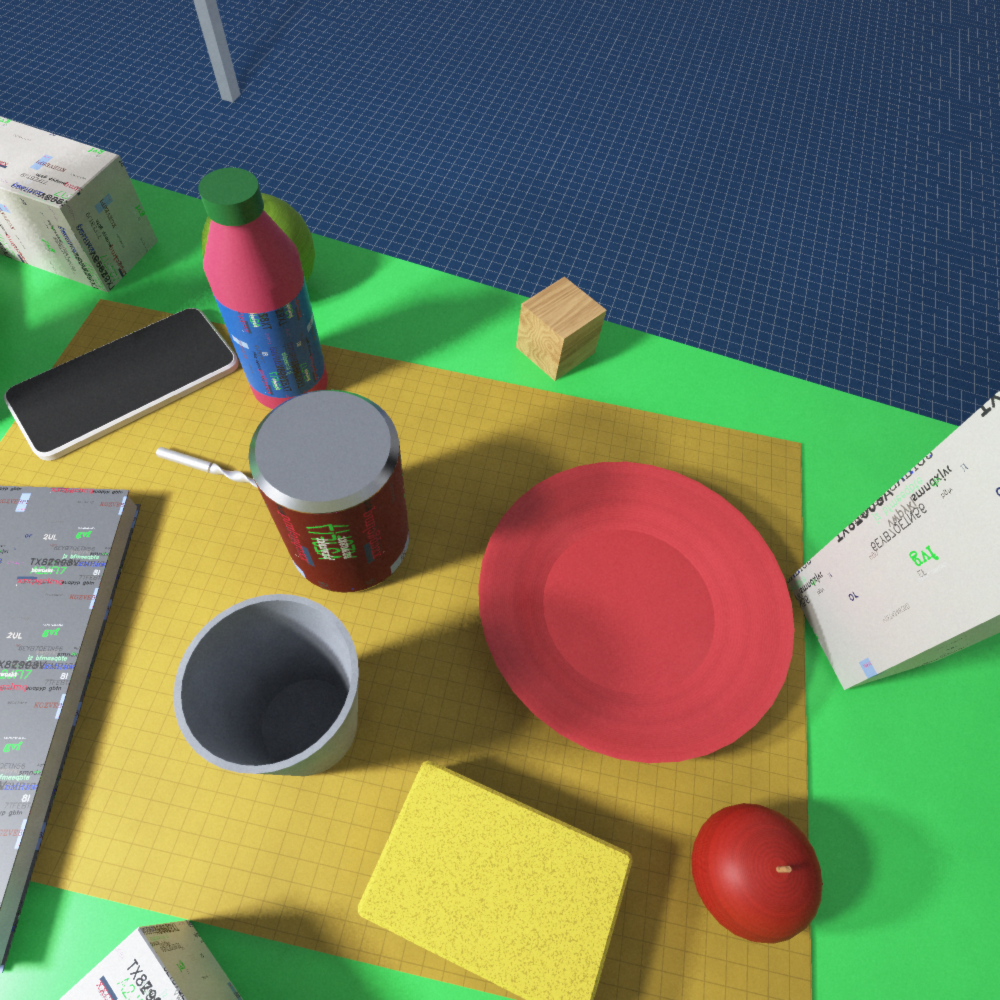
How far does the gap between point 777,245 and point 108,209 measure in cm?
144.1

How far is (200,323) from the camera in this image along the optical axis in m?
0.502

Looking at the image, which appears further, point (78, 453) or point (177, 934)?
point (78, 453)

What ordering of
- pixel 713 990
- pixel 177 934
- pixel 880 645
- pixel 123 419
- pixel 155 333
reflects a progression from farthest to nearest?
pixel 155 333
pixel 123 419
pixel 880 645
pixel 713 990
pixel 177 934

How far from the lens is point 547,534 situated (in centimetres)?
43.3

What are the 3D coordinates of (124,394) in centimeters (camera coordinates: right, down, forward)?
(-25.7, -7.2, 46.6)

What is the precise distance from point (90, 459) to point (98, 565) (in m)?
0.093

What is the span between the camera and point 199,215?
1.880 ft

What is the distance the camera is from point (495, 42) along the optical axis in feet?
6.182

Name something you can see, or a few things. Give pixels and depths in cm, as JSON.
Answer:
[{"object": "plate", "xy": [636, 612], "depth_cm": 41.8}]

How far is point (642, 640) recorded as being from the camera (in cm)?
40.9

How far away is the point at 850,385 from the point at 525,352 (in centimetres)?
108.2

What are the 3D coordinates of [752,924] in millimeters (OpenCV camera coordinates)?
(113, 191, 306)

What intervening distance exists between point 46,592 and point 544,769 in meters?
0.296

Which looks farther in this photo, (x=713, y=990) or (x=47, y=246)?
(x=47, y=246)

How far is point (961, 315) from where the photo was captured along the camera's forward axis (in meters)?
1.474

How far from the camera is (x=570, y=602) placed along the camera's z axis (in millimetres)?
418

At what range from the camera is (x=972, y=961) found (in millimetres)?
345
